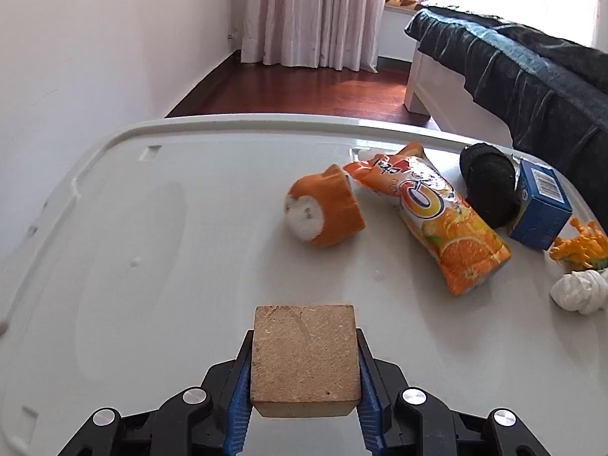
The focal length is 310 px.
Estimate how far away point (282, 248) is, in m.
0.214
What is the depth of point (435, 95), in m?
0.902
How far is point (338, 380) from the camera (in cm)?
9.1
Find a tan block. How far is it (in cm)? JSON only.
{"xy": [306, 358], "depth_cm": 9.6}
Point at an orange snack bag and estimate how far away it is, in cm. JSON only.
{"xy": [444, 220], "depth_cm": 19.5}
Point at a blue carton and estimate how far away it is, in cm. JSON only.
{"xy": [541, 204], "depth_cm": 19.5}
